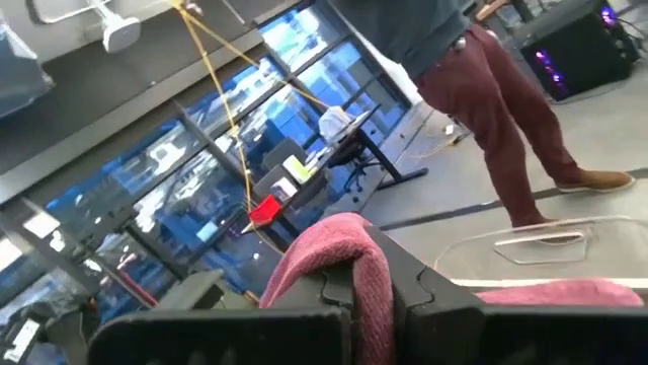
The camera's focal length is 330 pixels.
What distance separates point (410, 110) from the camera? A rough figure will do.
Around 528cm.
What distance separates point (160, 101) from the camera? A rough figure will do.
Around 322cm.
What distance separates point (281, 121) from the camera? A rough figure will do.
Around 423cm.
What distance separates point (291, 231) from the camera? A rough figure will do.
Around 372cm.
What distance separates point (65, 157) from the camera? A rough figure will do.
Around 267cm.
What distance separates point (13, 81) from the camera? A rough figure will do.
Around 226cm.
